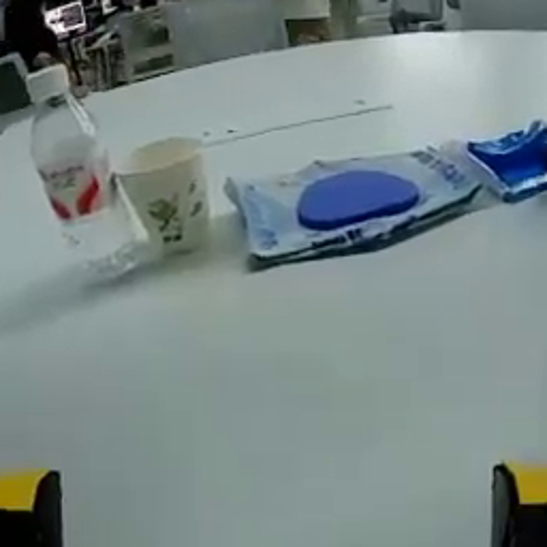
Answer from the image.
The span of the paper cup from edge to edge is 2.4 inches.
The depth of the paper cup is 12.7 inches.
